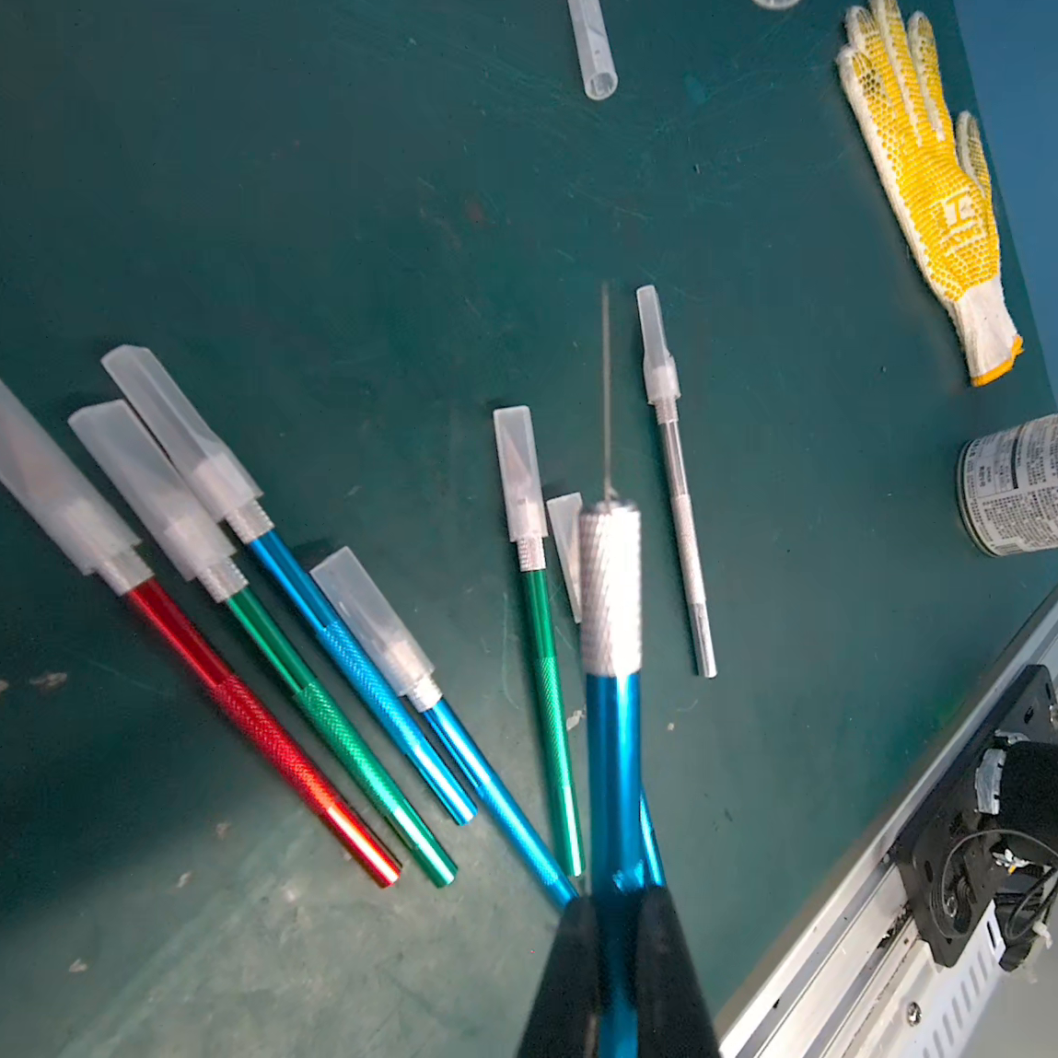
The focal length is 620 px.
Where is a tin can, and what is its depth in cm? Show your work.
Position in the image: (1045, 484)
Edge pixels: (1031, 419), (1052, 548)
Apparent size = √((1052 - 1031)² + (548 - 419)²) = 131 px
Physical size ≈ 7.0 cm
Distance from the camera = focal length × physical size / apparent size = 620 × 7.0 / 131 = 33.1 cm
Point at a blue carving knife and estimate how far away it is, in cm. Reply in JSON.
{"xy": [611, 738], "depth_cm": 8.5}
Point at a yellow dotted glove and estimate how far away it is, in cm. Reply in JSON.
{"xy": [934, 192], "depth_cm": 37.5}
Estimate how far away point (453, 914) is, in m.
0.178
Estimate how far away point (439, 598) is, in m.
0.183
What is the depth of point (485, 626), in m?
0.191
